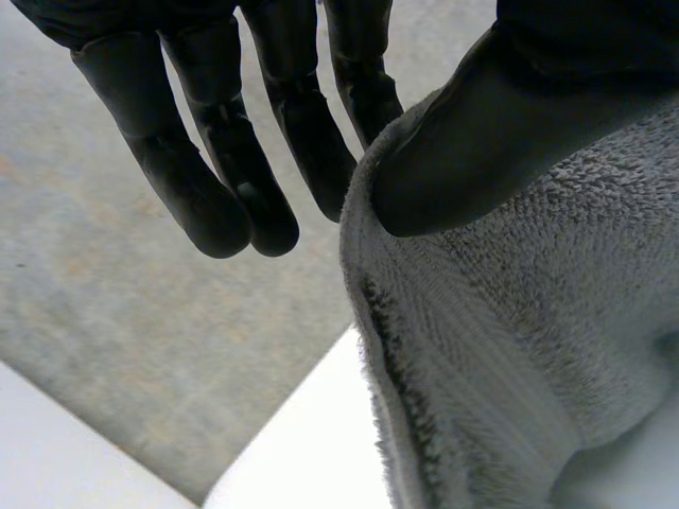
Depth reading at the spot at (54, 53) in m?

roughly 0.646 meters

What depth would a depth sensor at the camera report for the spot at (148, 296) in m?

roughly 0.688 meters

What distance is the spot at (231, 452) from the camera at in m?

roughly 0.723 meters

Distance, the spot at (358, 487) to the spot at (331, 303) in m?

roughly 0.396 meters

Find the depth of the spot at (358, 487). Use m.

roughly 0.401 meters

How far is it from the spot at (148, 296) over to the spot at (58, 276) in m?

roughly 0.135 meters

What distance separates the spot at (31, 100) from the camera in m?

roughly 0.638 meters

